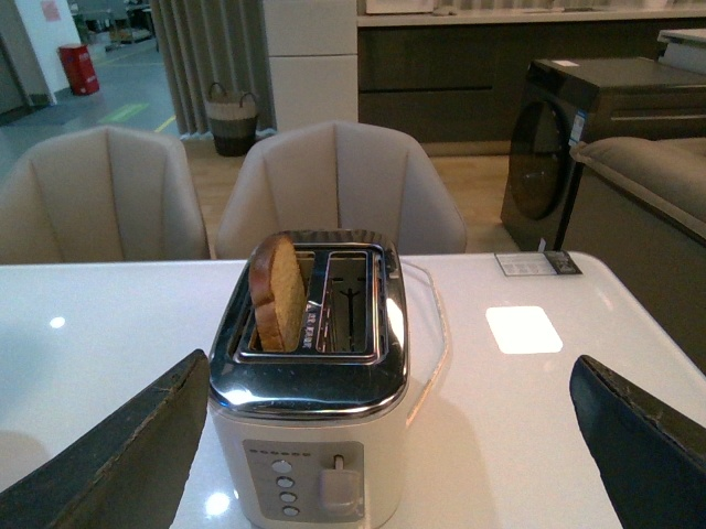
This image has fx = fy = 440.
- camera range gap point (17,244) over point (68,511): 83.1 cm
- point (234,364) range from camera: 31.5 cm
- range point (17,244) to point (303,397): 89.8 cm
